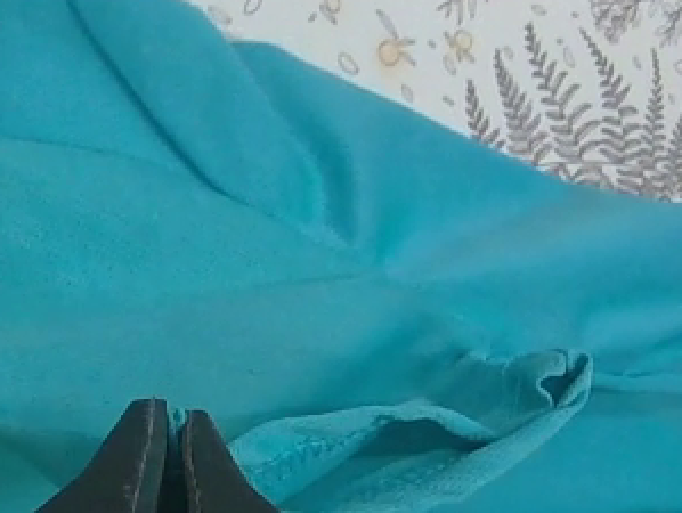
How far away from the viewer does the surface at 379,249 sit? Reply in plain English.
In this image, the depth of the surface at 379,249 is roughly 28.8 cm.
From this vantage point, how far off is the surface at 352,126? Reply in plain English.
Looking through the camera, the surface at 352,126 is about 28.0 cm away.
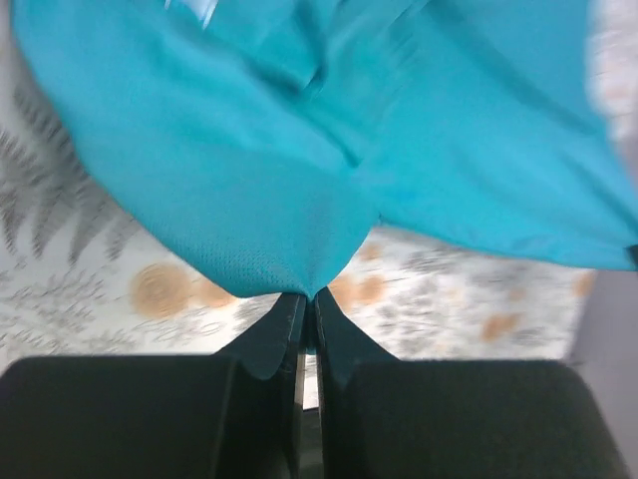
How far away from the viewer does the surface at 550,275 sit? Reply in plain English.
In this image, the depth of the surface at 550,275 is roughly 53.7 cm.
From this vantage point, how far off is the surface at 232,129? Reply in plain English.
Looking through the camera, the surface at 232,129 is about 24.6 cm away.
